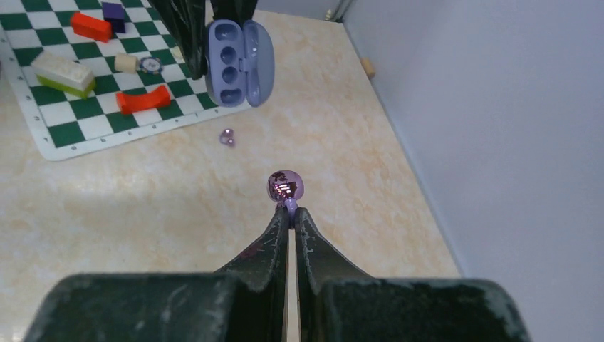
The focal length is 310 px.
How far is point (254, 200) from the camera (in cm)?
50.6
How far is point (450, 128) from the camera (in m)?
0.633
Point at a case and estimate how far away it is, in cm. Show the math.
Position in the image: (240, 53)
Edges: (239, 104), (241, 26)
Apparent size = √((241 - 239)² + (104 - 26)²) = 78 px
Actual size ≈ 5.7 cm
Distance from the camera = focal length · actual size / apparent size = 310 · 5.7 / 78 = 22.7 cm
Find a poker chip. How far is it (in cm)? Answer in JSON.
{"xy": [149, 64], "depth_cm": 54.1}
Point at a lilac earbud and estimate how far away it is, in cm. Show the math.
Position in the image: (285, 184)
Edges: (267, 191), (296, 200)
Apparent size = √((296 - 267)² + (200 - 191)²) = 30 px
Actual size ≈ 1.4 cm
Distance from the camera = focal length · actual size / apparent size = 310 · 1.4 / 30 = 14.5 cm
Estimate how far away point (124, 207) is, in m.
0.424
